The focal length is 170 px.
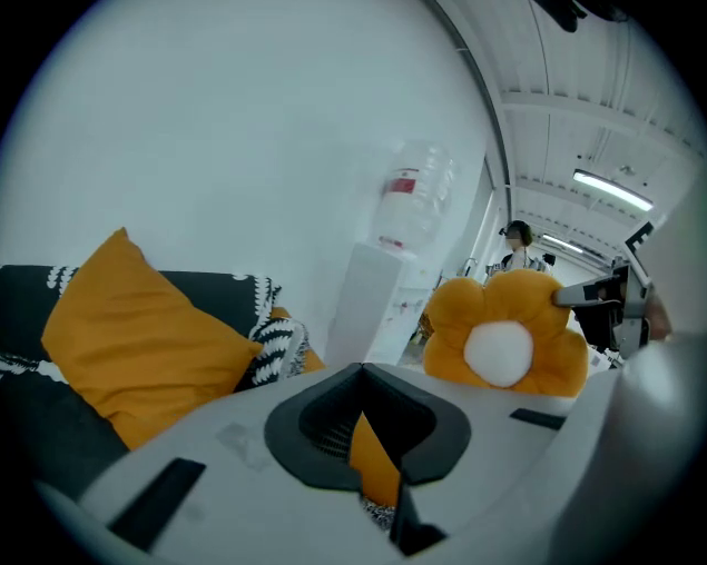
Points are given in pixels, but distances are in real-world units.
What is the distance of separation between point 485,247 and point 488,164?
1.612 m

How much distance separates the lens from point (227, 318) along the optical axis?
41.7 centimetres

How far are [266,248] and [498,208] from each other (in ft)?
13.089

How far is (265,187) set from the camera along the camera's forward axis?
431mm

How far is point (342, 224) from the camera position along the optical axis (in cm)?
64.0

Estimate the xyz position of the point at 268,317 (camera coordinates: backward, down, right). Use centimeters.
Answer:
(-49.8, 11.2, -27.0)

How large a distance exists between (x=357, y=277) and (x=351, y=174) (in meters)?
0.411

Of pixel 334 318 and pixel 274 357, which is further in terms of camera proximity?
pixel 334 318

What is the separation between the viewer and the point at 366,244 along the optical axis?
2.225ft

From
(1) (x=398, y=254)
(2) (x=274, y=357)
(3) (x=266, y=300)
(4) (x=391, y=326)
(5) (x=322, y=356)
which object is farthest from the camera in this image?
(5) (x=322, y=356)

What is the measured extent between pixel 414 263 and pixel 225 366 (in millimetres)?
607

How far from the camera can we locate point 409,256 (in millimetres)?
599

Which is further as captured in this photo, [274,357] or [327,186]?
[327,186]

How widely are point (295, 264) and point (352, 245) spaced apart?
25.5cm

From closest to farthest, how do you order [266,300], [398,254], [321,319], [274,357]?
[274,357] → [266,300] → [398,254] → [321,319]

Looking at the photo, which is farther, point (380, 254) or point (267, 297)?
point (380, 254)

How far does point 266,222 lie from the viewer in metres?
0.477

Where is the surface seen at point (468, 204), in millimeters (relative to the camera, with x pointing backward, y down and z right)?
(-1279, -725, 1049)

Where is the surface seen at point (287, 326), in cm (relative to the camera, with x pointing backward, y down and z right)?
(-46.5, 12.9, -19.2)

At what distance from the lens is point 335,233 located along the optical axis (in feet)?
2.102

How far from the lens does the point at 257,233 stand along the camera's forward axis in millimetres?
472

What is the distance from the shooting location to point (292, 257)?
0.576 meters

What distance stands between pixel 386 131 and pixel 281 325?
0.858 metres
